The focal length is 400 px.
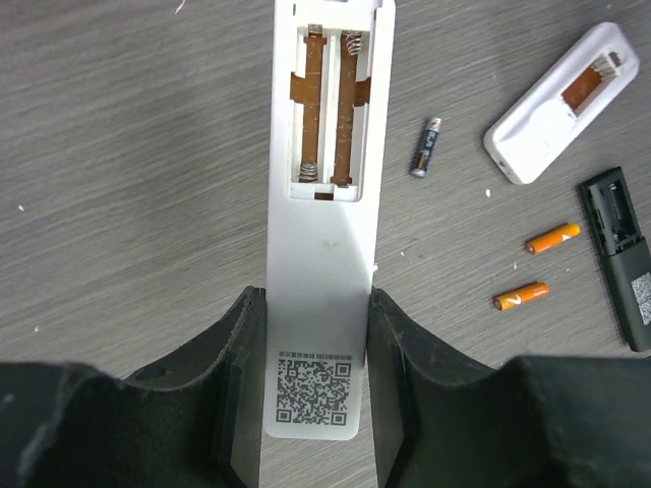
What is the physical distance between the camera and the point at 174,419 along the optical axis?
5.1 centimetres

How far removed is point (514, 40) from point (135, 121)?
267 millimetres

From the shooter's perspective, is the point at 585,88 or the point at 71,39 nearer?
the point at 71,39

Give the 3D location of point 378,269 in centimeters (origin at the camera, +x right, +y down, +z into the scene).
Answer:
(3.7, 1.7, 28.2)

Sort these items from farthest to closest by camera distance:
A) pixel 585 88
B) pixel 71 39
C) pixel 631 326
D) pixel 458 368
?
1. pixel 631 326
2. pixel 585 88
3. pixel 71 39
4. pixel 458 368

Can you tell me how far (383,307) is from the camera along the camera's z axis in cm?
11.8

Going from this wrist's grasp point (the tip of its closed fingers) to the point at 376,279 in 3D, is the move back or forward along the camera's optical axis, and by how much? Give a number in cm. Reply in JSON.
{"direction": "forward", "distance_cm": 13.3}

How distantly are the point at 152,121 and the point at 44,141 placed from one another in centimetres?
6.1

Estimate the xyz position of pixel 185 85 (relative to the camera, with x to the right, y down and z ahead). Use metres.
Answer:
(-0.086, -0.098, 0.242)

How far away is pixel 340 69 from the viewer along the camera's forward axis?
0.120m

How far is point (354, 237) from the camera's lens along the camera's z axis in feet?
0.415

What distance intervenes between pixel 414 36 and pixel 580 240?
0.206 metres

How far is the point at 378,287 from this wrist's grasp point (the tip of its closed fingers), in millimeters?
140

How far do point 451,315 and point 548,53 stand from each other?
0.209 meters

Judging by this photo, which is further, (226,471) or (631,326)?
(631,326)

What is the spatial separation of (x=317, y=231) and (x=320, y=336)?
35 millimetres

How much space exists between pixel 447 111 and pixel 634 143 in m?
0.169

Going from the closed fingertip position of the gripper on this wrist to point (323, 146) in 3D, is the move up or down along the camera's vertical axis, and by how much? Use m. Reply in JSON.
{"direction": "up", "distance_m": 0.049}

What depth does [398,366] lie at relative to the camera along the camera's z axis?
0.080 m

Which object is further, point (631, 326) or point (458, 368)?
point (631, 326)

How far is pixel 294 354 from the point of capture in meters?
0.133

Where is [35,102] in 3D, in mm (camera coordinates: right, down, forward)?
(-166, -82, 225)

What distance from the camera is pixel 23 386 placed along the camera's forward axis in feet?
0.109

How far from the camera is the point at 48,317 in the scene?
23.8 cm

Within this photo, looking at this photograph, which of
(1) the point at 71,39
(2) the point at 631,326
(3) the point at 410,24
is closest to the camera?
(1) the point at 71,39

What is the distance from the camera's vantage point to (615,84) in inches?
11.34

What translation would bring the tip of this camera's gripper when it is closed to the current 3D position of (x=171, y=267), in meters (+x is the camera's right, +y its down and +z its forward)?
(-0.094, -0.005, 0.101)
